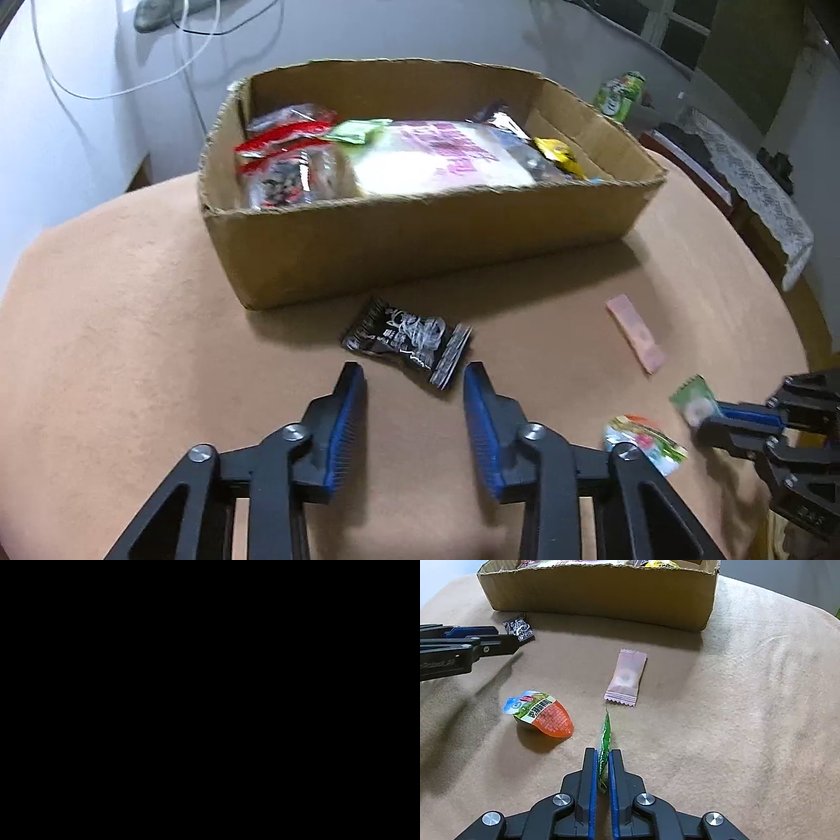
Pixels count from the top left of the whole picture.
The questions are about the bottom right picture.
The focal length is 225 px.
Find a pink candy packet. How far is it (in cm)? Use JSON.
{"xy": [626, 678], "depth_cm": 16.4}
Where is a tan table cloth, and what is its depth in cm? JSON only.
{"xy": [762, 724], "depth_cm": 13.0}
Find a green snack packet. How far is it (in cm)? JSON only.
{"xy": [605, 740], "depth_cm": 13.8}
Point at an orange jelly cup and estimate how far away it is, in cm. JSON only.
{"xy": [543, 715], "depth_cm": 13.8}
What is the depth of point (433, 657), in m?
0.109
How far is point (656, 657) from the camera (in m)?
0.176
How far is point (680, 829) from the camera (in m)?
0.058
